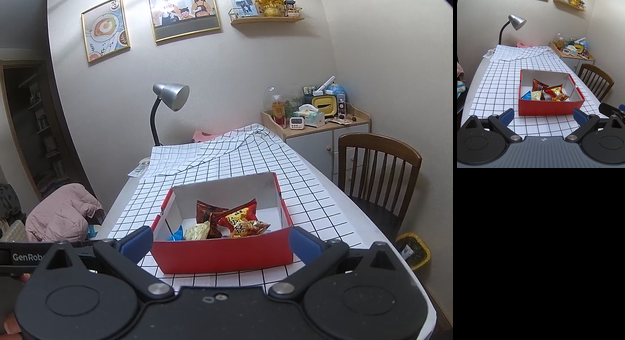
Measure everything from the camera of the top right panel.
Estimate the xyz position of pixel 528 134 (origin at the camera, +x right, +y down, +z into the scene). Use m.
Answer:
(-0.051, 0.193, 0.336)

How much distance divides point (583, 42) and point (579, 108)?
118.9 cm

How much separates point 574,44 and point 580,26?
0.359m

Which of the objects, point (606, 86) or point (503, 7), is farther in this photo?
point (606, 86)

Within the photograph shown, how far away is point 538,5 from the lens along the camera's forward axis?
86.9cm

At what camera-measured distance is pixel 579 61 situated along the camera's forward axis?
114.5 cm

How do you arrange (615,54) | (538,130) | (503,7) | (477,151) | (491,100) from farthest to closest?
(615,54) > (503,7) > (491,100) > (538,130) > (477,151)

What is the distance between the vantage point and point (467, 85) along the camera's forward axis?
1176 mm

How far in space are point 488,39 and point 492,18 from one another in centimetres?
26.8

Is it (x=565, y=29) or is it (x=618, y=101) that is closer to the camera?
(x=618, y=101)

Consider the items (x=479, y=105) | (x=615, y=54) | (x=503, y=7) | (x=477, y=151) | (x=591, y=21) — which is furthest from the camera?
(x=591, y=21)

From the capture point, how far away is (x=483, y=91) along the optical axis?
0.467 meters

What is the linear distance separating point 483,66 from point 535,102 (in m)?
0.564

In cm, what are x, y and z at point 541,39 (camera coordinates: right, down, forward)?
(0.5, -57.8, 116.9)

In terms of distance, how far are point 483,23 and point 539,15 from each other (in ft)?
2.201

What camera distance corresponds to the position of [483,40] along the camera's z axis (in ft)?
3.042

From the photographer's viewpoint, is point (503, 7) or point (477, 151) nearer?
point (477, 151)

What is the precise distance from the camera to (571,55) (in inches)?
44.31

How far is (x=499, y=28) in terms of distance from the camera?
0.916 m

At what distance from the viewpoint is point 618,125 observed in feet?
0.203

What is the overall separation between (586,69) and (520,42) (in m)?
0.891

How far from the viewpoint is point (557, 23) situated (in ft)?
3.549

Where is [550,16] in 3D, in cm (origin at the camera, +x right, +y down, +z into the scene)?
(11.9, -84.7, 100.3)
